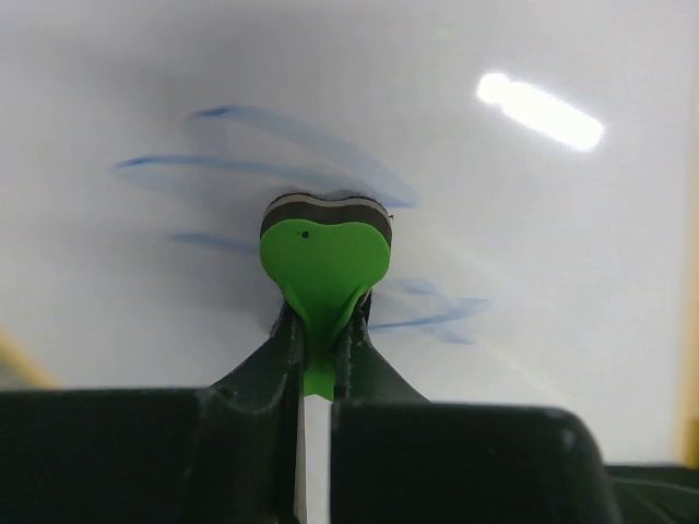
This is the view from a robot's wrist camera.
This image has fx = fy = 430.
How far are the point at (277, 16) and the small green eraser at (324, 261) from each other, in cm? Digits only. 6.5
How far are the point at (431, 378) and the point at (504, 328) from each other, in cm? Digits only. 3.7
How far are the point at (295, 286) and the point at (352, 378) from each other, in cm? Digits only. 4.3
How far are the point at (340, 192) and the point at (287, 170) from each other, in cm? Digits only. 1.7
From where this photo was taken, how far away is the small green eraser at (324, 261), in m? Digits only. 0.121
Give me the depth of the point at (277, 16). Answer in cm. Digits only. 10.9
